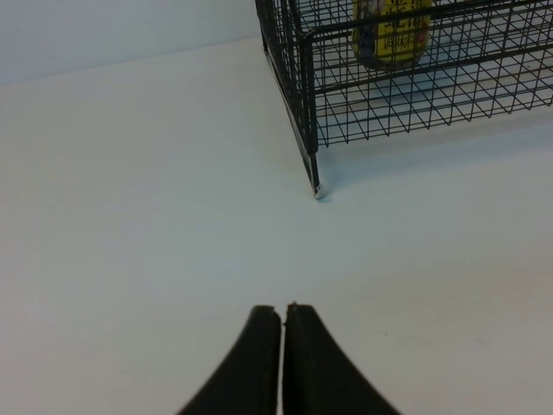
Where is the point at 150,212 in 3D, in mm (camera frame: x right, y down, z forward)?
(-86, 3, 357)

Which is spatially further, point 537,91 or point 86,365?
point 537,91

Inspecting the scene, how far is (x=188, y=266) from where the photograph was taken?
0.315 metres

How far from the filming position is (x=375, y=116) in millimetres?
385

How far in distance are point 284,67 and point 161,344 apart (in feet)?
0.730

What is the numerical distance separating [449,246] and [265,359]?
240 millimetres

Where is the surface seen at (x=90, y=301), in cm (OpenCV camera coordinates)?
(-10.8, 5.5, 30.2)

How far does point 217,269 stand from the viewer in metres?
0.310

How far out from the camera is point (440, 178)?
1.157 ft

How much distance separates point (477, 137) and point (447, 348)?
0.185m

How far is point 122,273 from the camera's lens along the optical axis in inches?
12.46

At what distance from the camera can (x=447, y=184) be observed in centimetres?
34.8

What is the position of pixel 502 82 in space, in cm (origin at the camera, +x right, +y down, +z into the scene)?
(18.6, -10.3, 43.4)

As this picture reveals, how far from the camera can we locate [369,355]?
25.8 centimetres

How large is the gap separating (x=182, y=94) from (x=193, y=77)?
0.031 metres

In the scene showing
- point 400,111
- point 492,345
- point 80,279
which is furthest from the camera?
point 400,111

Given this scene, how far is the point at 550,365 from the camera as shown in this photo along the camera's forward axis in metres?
0.245

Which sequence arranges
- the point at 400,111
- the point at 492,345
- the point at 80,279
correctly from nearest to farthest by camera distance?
the point at 492,345
the point at 80,279
the point at 400,111

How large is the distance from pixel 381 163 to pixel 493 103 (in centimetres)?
10.0

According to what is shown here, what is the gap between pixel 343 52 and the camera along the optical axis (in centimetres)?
49.3

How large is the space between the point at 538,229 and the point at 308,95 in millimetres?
157

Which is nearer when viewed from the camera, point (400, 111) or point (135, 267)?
point (135, 267)

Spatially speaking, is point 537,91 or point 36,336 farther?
point 537,91
